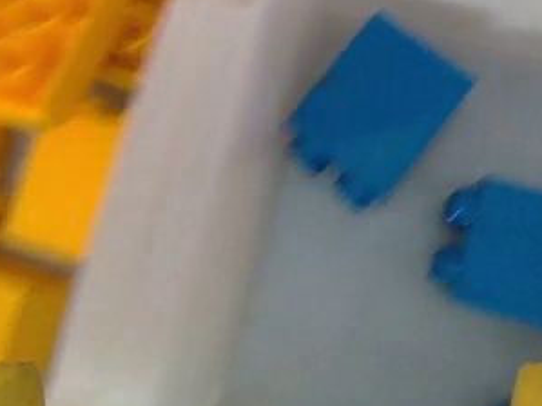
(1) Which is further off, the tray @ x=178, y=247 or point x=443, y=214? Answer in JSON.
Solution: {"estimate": "point x=443, y=214"}
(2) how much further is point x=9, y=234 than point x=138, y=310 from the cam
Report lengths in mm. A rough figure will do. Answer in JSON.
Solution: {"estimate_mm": 54}
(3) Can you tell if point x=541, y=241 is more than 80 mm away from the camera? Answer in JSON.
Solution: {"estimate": true}
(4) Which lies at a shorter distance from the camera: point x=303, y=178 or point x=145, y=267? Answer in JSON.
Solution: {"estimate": "point x=145, y=267"}
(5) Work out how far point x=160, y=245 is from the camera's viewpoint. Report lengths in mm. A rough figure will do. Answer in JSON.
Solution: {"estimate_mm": 137}
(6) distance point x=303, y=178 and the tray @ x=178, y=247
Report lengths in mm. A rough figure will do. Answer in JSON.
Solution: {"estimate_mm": 82}
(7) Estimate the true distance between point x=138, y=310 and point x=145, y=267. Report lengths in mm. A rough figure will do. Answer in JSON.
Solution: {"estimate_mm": 8}
